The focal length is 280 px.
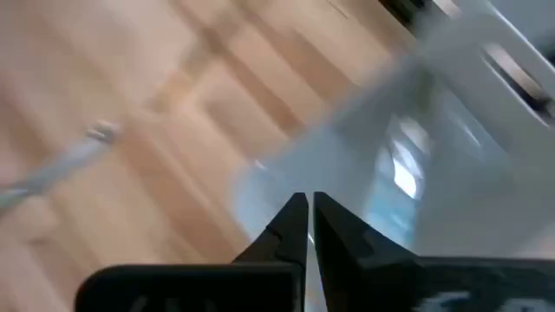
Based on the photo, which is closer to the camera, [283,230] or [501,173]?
[283,230]

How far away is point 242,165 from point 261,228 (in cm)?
6.0

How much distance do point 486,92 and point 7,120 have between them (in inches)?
17.84

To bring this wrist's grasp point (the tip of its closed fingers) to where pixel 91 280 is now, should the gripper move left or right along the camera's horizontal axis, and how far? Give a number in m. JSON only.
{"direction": "left", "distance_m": 0.035}

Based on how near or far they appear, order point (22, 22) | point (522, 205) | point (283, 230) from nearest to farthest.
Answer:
point (283, 230)
point (522, 205)
point (22, 22)

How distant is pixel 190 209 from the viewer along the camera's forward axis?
0.261 meters

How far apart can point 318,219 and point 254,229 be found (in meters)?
0.179

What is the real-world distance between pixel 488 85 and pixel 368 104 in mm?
96

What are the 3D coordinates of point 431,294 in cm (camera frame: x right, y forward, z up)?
(1.9, 3.6, -1.8)

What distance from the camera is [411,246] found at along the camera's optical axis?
238 mm

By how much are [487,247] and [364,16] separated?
0.222 meters

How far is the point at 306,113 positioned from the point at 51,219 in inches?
10.70

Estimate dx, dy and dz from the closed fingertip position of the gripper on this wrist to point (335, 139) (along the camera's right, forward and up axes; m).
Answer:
(0.035, 0.139, 0.033)

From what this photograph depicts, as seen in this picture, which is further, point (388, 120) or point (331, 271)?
point (388, 120)

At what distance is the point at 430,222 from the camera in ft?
0.774

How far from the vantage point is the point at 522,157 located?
0.736 feet

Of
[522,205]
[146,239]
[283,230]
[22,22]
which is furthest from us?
[22,22]

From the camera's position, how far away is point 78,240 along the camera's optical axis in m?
0.273

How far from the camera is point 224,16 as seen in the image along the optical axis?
0.865ft

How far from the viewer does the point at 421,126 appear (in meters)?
0.241

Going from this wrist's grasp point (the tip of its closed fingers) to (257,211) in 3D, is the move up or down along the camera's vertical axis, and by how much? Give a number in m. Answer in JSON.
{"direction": "down", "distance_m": 0.032}

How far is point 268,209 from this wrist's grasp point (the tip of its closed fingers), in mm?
149

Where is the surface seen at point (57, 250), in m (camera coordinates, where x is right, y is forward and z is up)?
(-0.222, 0.274, -0.093)

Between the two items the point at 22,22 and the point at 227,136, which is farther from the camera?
the point at 22,22

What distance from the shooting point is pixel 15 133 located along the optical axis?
284 mm

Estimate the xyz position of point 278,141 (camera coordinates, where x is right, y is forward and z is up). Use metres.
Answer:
(-0.004, 0.254, 0.013)

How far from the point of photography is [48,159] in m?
0.279
